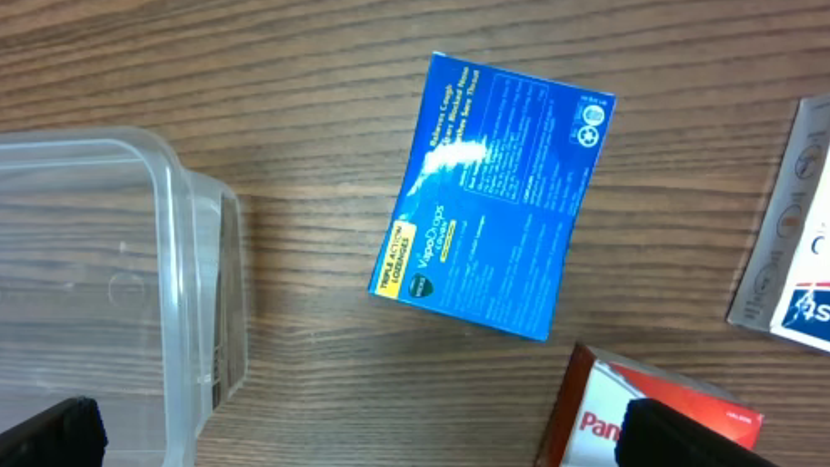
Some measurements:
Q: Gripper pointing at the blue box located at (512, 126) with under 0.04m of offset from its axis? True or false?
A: False.
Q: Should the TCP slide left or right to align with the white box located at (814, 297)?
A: Hmm, right.
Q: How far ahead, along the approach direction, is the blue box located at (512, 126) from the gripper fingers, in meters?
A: Approximately 0.164m.
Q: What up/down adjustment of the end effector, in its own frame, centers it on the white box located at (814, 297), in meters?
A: It's 0.041m down.
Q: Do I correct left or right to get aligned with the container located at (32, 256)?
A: It's left for the container located at (32, 256).
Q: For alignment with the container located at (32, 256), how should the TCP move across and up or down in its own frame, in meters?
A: Move 0.180m left and 0.067m down.
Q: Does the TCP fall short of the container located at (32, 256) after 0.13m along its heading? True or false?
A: True.
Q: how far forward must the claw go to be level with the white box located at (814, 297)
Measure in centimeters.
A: Looks like 11.2cm.
